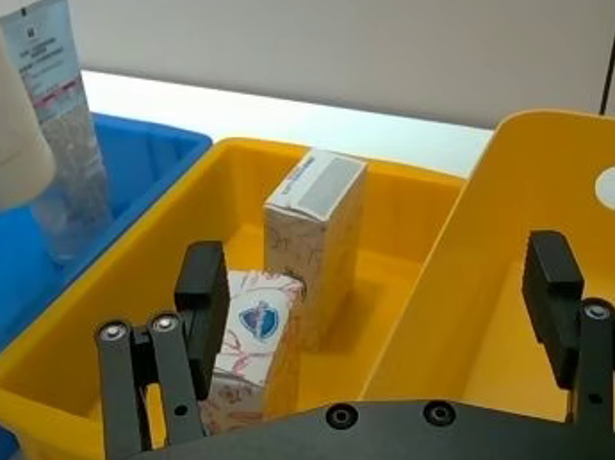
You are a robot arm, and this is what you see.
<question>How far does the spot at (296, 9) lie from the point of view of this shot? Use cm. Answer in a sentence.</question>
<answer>Measured from the camera, the spot at (296, 9) is 62.3 centimeters away.</answer>
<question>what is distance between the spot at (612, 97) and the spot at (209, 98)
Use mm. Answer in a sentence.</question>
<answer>In the real scene, the spot at (612, 97) and the spot at (209, 98) are separated by 375 millimeters, point to point.</answer>
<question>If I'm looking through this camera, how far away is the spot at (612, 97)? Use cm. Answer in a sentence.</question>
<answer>From the lens, the spot at (612, 97) is about 56.5 centimeters away.</answer>
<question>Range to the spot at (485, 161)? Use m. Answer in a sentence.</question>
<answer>In camera coordinates, the spot at (485, 161) has a depth of 0.381 meters.</answer>
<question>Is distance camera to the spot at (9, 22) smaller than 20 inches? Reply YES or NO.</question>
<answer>YES</answer>
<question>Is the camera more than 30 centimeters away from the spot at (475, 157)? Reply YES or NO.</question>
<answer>YES</answer>
